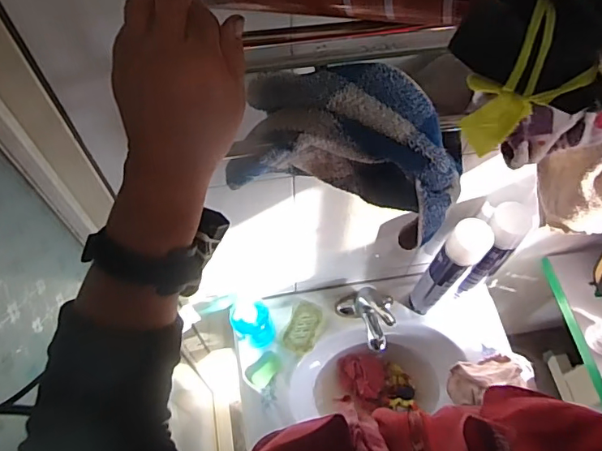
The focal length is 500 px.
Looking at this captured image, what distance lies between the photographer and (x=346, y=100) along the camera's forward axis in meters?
0.424

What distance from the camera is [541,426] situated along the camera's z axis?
302 mm

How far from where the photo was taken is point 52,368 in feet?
1.152

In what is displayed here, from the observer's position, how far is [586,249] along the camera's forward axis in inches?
41.40

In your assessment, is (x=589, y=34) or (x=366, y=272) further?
(x=366, y=272)

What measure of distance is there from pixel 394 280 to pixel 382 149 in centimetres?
69.1

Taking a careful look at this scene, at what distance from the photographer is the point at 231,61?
12.51 inches

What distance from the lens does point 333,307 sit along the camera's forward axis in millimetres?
1061

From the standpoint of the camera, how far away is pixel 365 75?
0.436m

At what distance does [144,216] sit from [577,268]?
1030mm

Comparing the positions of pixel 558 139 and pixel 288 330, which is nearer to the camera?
pixel 558 139

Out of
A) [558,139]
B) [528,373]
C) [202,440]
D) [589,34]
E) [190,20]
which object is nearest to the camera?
[589,34]

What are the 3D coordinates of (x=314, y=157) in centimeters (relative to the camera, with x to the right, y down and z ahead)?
(1.3, -6.4, 47.1)

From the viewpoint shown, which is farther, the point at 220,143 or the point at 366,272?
the point at 366,272

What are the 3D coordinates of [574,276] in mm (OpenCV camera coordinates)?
(592, 110, 1071)

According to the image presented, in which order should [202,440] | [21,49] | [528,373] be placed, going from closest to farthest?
[21,49] < [528,373] < [202,440]

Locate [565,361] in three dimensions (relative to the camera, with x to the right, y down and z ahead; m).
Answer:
(0.858, 0.440, 1.605)

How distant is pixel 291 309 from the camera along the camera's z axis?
3.449 ft

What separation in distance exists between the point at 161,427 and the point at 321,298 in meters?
0.680

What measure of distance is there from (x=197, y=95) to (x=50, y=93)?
0.264 metres

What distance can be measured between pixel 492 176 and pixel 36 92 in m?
0.708

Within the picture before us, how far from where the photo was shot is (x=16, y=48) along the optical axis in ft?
1.443

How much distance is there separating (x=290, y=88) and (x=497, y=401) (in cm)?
29.9
